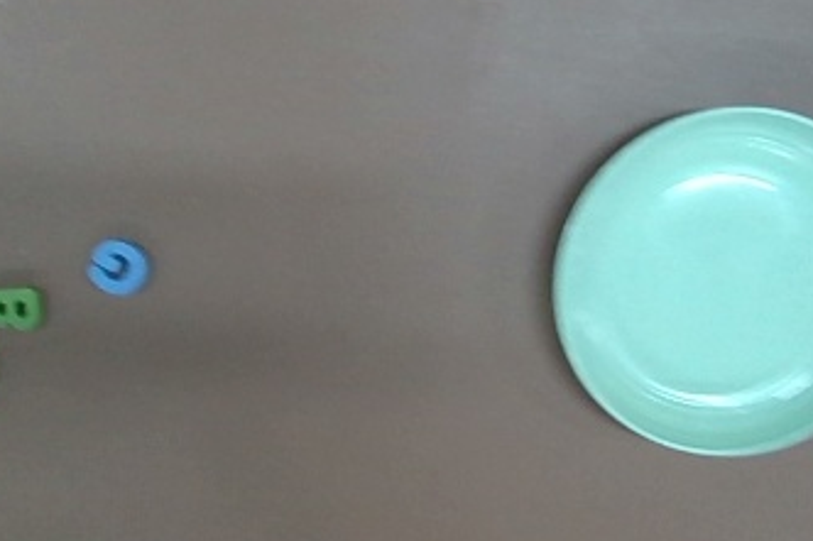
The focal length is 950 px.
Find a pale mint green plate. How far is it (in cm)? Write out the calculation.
Position in the image: (733, 280)
Opposite edges: (734, 108), (734, 454)
Apparent span = 454 - 108 = 346 px
Real span: about 19.7 cm
Distance from the camera = focal length * real span / apparent span = 950 * 19.7 / 346 = 54.1 cm
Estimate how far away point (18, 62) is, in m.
0.53
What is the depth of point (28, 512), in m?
0.58
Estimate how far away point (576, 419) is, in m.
0.57
